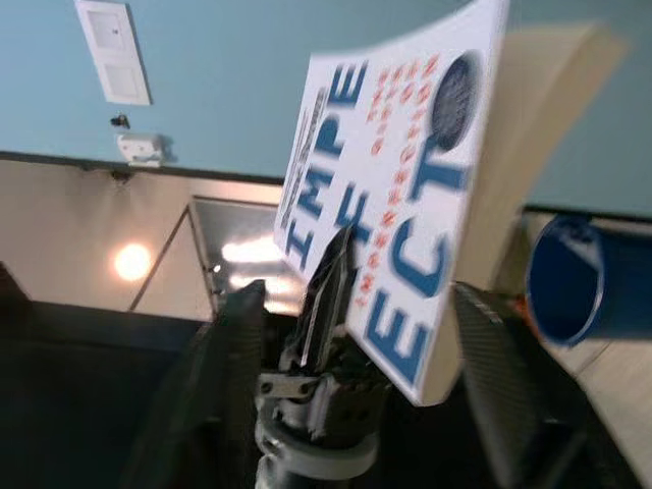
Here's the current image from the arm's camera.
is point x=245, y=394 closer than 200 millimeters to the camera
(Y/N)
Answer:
Y
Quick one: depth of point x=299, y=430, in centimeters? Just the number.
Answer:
19.0
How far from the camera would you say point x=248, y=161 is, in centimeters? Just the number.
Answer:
82.5
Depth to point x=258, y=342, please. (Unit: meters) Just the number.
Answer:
0.094
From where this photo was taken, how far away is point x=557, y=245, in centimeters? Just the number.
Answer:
99.7
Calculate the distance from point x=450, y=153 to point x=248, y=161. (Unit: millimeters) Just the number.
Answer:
723
